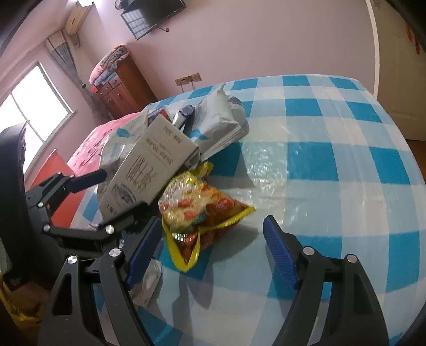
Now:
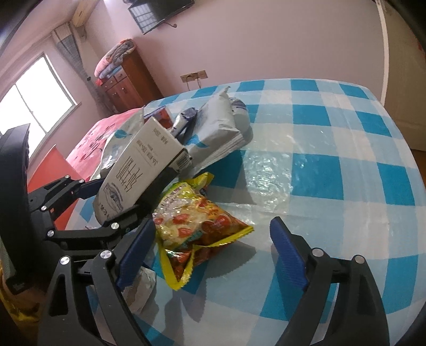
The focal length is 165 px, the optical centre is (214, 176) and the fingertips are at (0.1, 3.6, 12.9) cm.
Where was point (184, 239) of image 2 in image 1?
[190, 222]
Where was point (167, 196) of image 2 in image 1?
[171, 184]
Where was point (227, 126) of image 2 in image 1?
[227, 119]
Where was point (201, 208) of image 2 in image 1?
[204, 193]
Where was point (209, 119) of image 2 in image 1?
[209, 114]
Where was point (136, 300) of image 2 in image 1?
[143, 291]
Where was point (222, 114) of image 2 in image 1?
[221, 109]
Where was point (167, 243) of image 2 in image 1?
[173, 228]
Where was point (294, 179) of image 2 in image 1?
[290, 165]
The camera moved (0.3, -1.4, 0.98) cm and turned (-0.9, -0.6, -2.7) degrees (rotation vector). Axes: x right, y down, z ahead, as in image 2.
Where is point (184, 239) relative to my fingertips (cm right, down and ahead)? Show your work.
Same point in image 1: (190, 222)
Lens distortion: too large to triangulate
Estimated depth ≈ 11.2 cm
Right of the camera ≈ -2.2 cm
Down from the camera ≈ 4.6 cm
From the fingertips = (right, down, depth) − fingertips = (-2.2, 4.6, 11.2) − (0.1, 3.6, 12.9) = (-2.3, 1.0, -1.7) cm
Between the fingers? maybe
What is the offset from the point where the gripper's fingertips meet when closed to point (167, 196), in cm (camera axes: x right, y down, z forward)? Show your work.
Same point in image 1: (171, 184)
Lens distortion: small
With the camera's turn undone = (171, 184) rotated by (0.9, 0.6, 2.7) degrees = (173, 179)
Shift in y = 179 − 196 = -17 px
Pixels from centre = 179 − 176 = 3 px
Depth = (focal length × move down − pixels from centre × move ahead) / shift = (165 × (-1.4) − 3 × 0.98) / (-17) = (-231 − 2.94) / (-17) = -233.94 / (-17) = 13.8 cm
Right of the camera ≈ -4.1 cm
Down from the camera ≈ 1.7 cm
From the fingertips = (right, down, depth) − fingertips = (-4.1, 1.7, 13.8) − (0.1, 3.6, 12.9) = (-4.2, -1.9, 0.9) cm
Between the fingers? maybe
